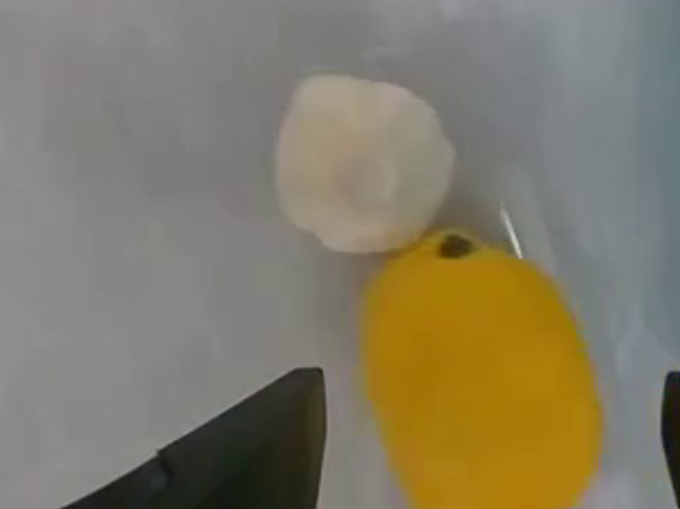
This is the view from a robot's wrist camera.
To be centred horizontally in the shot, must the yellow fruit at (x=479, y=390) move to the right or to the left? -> left
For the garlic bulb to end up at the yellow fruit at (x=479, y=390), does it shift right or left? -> right
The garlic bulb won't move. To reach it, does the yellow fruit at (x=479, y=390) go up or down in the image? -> up
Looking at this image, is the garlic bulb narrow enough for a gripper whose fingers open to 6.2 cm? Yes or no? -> yes
